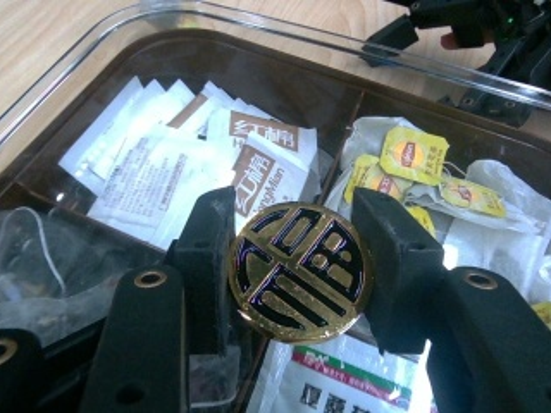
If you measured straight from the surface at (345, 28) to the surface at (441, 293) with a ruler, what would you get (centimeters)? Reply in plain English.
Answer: The distance is about 30.8 centimetres.
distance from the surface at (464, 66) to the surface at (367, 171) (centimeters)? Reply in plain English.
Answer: Around 18.4 centimetres, point to point.
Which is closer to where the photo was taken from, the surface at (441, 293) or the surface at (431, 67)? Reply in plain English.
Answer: The surface at (441, 293) is closer.
